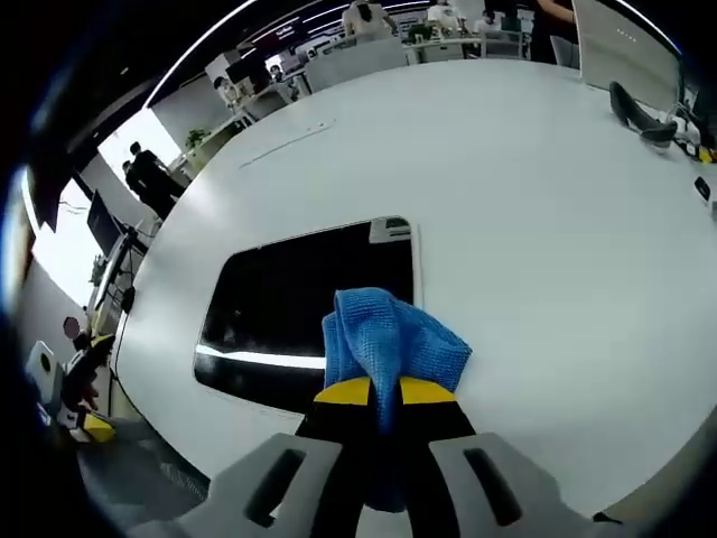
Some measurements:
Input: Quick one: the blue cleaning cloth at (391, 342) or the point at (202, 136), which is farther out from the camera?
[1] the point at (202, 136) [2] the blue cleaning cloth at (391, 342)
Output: 1
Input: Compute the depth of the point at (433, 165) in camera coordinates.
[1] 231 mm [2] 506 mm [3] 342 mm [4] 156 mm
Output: 1
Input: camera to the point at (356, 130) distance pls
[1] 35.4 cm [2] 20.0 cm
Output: 1
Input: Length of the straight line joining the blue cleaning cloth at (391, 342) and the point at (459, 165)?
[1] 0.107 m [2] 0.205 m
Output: 2
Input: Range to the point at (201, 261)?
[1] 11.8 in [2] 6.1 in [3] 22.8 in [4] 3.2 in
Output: 1
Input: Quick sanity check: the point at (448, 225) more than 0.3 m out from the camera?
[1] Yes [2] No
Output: 2
